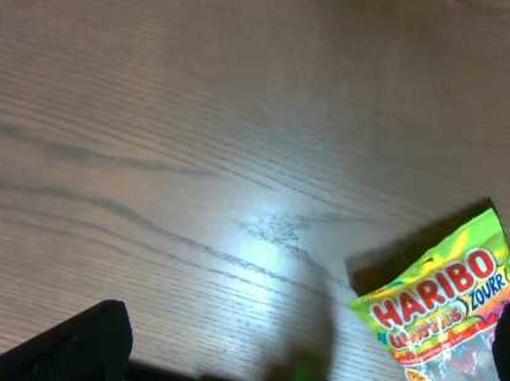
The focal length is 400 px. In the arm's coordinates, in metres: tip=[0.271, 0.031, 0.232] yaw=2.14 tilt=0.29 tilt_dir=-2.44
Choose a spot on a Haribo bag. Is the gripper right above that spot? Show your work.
Haribo bag: at (432, 314)
Going straight down, the gripper lands at: (318, 175)
Offset right in the image ≈ 0.095 m
Offset up in the image ≈ -0.109 m
Image right, in the arm's axes = (cos(yaw), sin(yaw)) = (cos(2.14), sin(2.14)) = (-0.539, 0.842)
Image up, in the arm's axes = (-sin(yaw), cos(yaw)) = (-0.842, -0.539)
Move = offset right · image right + offset up · image up = 0.095 · (-0.539, 0.842) + (-0.109) · (-0.842, -0.539) = (0.041, 0.139) m
New position = tip + move = (0.271, 0.031) + (0.041, 0.139) = (0.312, 0.170) m
Distance to move = √(0.041² + 0.139²) = 0.145 m
Lined up (within 0.02 m)? 0.145 ≥ 0.02, so no
